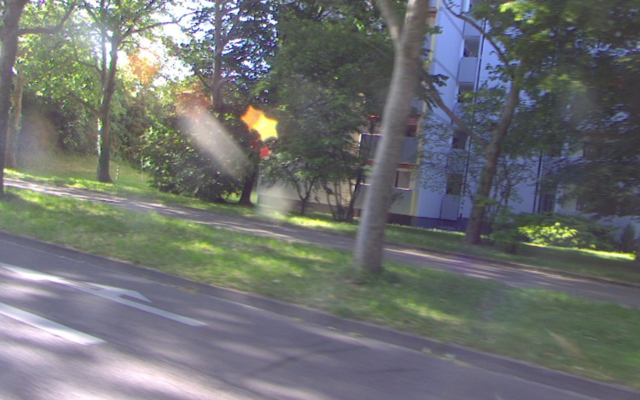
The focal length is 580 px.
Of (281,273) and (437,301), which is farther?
(281,273)

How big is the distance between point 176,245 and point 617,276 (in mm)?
10333

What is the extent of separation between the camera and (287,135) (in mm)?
22381

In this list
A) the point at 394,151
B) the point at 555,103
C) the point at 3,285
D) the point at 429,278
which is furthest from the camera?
the point at 555,103

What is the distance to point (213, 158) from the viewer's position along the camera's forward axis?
24113mm

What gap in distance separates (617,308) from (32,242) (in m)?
10.6

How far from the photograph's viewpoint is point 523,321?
26.0ft

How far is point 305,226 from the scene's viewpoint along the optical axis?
61.8 ft

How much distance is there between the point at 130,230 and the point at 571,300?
9.38m

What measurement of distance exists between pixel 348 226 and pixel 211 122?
8920mm

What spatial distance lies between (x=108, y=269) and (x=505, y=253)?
11.1 metres

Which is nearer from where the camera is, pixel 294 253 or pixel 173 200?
pixel 294 253

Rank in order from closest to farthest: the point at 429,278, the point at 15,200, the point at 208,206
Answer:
the point at 429,278 → the point at 15,200 → the point at 208,206

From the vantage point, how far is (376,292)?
8889mm

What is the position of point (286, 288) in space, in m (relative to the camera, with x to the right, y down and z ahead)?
(-0.50, 1.28, 8.78)

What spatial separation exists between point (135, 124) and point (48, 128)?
31.1 ft

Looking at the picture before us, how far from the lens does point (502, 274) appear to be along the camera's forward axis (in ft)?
42.7

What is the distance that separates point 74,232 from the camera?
12790 mm

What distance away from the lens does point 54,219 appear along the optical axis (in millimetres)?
14267

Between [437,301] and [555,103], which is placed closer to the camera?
[437,301]

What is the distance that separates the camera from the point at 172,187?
28246mm

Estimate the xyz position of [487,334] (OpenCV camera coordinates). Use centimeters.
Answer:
(209, 162, 716)

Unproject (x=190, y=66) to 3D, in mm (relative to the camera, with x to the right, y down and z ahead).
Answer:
(-5351, -5352, 24529)
